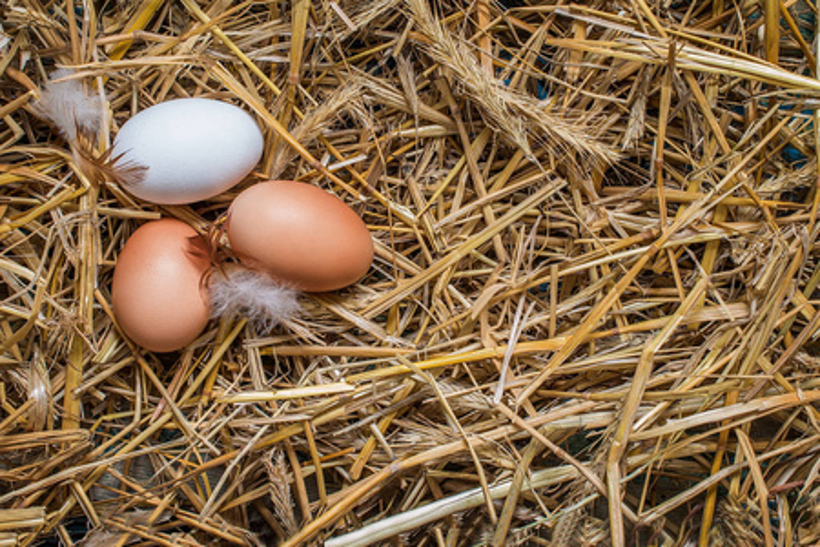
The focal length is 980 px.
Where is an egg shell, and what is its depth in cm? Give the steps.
Location: (188, 150)
Edges: (112, 155), (263, 139)
Size in the image = √((263 - 112)² + (155 - 139)²) = 152 px
Actual size ≈ 5.7 cm
Depth = focal length × actual size / size in the image = 980 × 5.7 / 152 = 36.8 cm
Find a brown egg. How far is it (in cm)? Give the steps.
Location: (299, 236)
Edges: (230, 210), (370, 263)
Size in the image = √((370 - 230)² + (263 - 210)²) = 150 px
Actual size ≈ 5.6 cm
Depth = focal length × actual size / size in the image = 980 × 5.6 / 150 = 36.6 cm
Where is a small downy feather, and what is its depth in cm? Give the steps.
Location: (252, 298)
Edges: (208, 287), (297, 309)
Size in the image = √((297 - 208)² + (309 - 287)²) = 92 px
Actual size ≈ 3.6 cm
Depth = focal length × actual size / size in the image = 980 × 3.6 / 92 = 38.3 cm
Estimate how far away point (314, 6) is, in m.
0.387
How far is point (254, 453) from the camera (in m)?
0.386
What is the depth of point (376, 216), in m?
0.399
